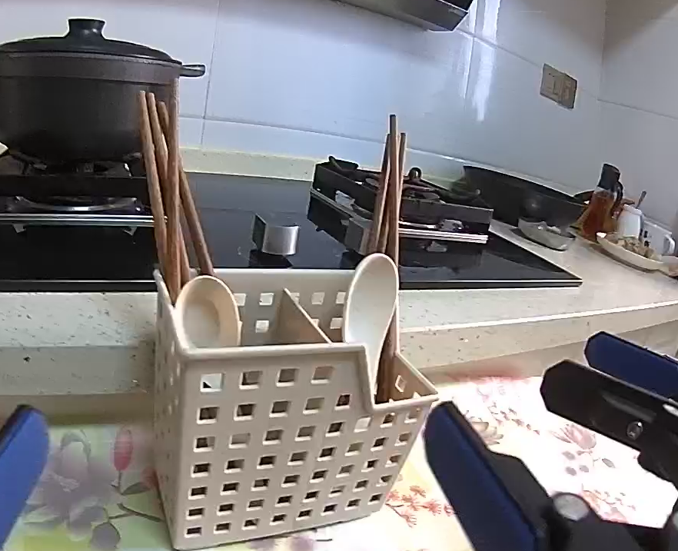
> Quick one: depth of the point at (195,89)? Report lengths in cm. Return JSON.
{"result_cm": 77.3}
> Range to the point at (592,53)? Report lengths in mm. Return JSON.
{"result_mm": 1229}
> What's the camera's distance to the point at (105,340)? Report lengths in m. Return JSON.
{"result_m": 0.254}
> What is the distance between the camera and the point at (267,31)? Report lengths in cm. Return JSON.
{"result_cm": 79.0}
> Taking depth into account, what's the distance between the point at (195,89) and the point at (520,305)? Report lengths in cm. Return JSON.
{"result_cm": 64.3}
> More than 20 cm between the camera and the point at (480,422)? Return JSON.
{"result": true}
